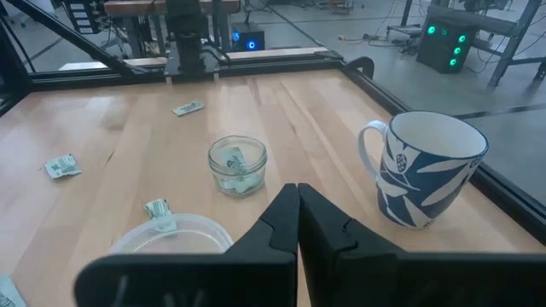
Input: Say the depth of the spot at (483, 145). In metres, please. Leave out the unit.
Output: 0.25
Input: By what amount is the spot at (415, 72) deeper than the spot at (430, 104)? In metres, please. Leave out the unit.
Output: 0.66
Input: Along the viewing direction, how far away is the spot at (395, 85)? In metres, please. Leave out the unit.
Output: 2.93
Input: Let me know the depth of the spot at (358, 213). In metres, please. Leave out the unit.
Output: 0.33
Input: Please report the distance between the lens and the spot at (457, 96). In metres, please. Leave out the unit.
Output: 2.72
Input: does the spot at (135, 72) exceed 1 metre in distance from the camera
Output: no
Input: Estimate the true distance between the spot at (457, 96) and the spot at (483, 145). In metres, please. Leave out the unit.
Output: 3.01
